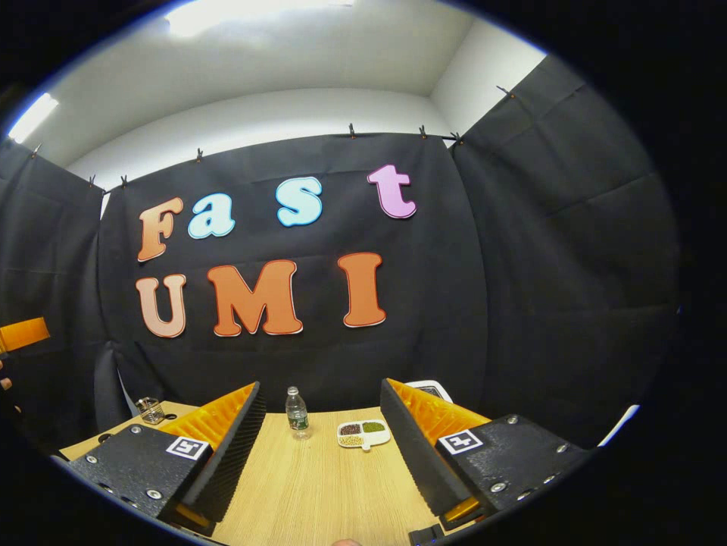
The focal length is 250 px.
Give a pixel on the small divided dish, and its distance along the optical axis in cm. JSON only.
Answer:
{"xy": [363, 433], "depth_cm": 59.7}

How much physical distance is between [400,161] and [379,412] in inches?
47.98

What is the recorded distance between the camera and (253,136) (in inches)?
41.14

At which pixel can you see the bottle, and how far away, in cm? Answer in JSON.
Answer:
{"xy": [297, 413], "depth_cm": 58.4}

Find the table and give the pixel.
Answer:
[316, 485]

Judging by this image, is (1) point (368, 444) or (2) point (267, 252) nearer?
(1) point (368, 444)

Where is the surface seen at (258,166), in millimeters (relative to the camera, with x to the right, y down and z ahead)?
(-464, -573, 956)

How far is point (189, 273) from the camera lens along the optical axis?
820 mm

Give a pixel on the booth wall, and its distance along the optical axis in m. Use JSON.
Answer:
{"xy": [513, 265], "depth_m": 0.838}

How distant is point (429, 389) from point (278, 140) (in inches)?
55.72

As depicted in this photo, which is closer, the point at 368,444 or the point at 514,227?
the point at 368,444

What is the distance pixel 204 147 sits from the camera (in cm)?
98.4

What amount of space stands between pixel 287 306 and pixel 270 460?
2.071 ft

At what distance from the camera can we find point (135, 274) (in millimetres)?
771

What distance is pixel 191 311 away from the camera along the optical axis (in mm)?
800

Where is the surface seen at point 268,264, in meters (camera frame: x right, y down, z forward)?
(-0.364, -0.040, 0.883)

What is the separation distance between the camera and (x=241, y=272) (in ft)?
2.821

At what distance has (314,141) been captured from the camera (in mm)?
1023

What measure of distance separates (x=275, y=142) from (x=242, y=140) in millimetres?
240

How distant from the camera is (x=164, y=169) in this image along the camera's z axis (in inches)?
33.85
